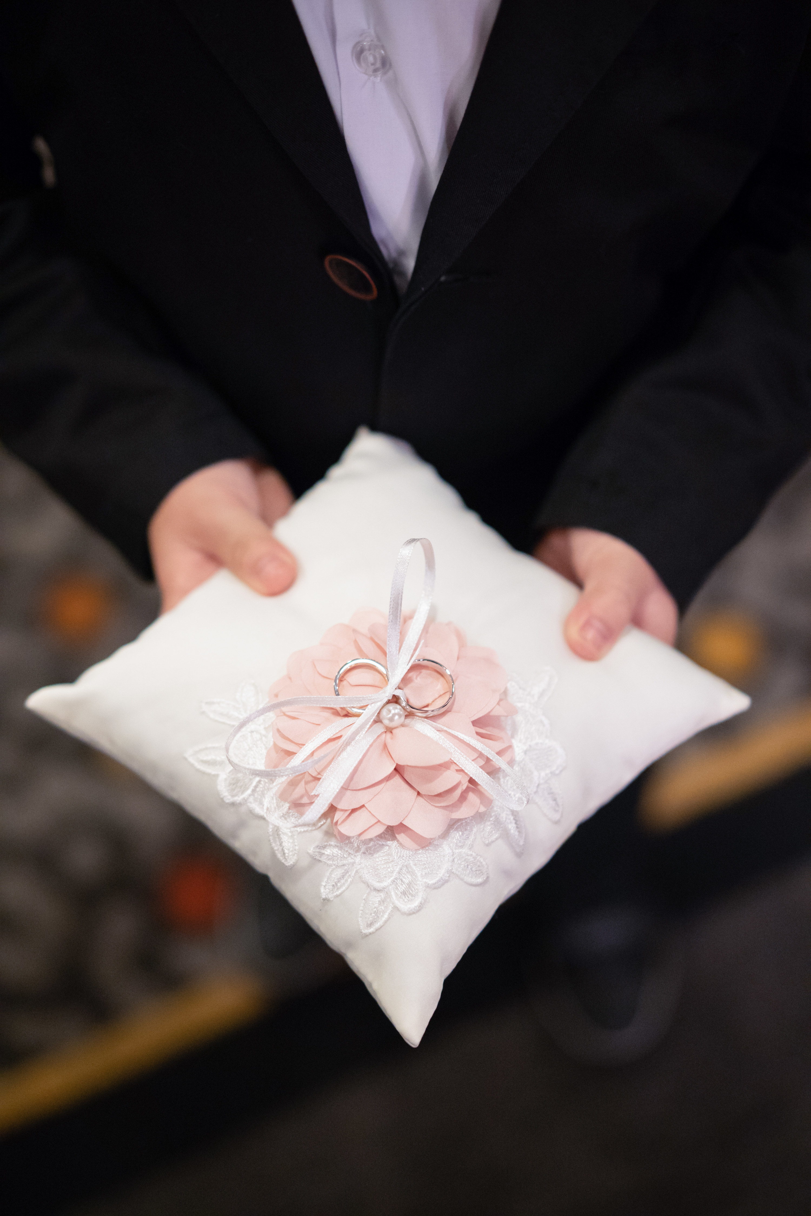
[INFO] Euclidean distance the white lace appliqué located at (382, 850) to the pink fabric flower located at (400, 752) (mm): 35
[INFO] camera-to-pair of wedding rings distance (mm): 335
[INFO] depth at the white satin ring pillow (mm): 374
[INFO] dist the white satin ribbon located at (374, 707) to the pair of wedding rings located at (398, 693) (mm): 10
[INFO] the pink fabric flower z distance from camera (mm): 328
